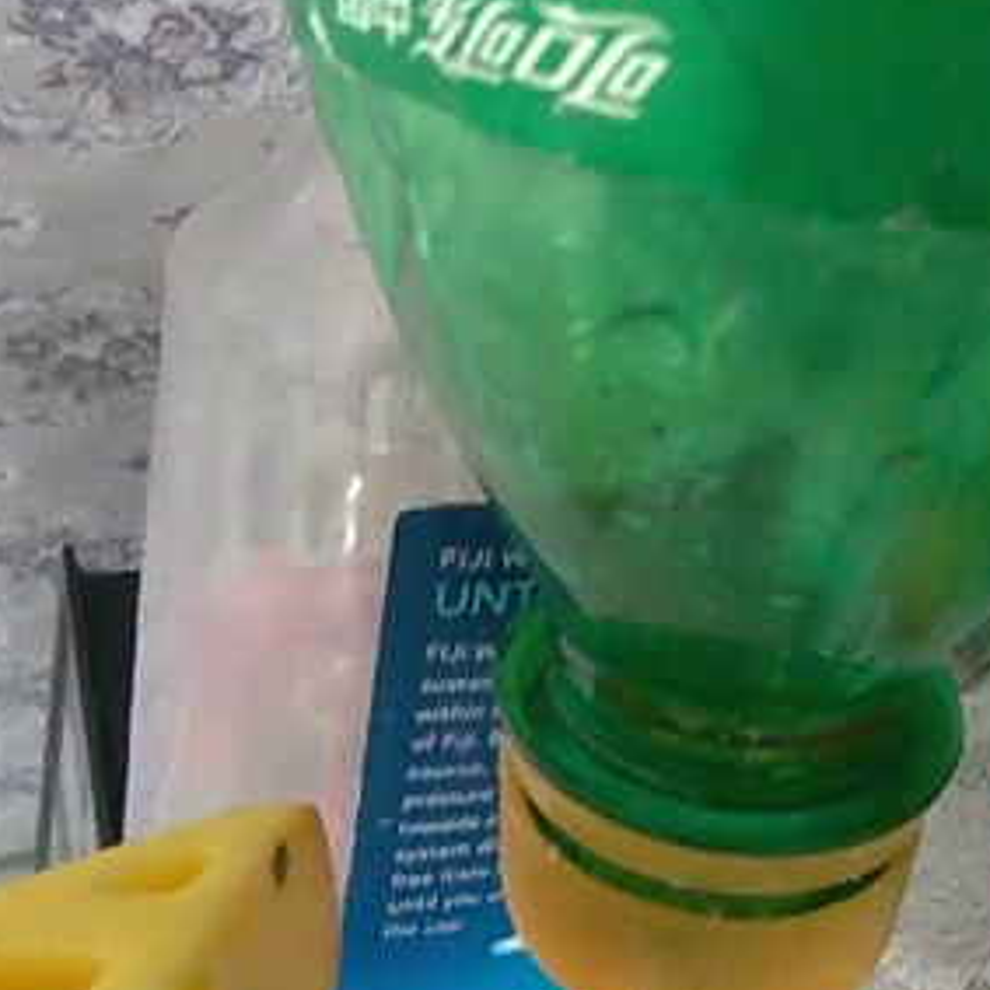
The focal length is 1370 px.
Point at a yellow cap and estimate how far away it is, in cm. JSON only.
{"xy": [669, 970], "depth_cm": 8.7}
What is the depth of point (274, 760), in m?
0.125
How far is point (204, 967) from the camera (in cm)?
6.9
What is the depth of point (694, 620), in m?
0.073
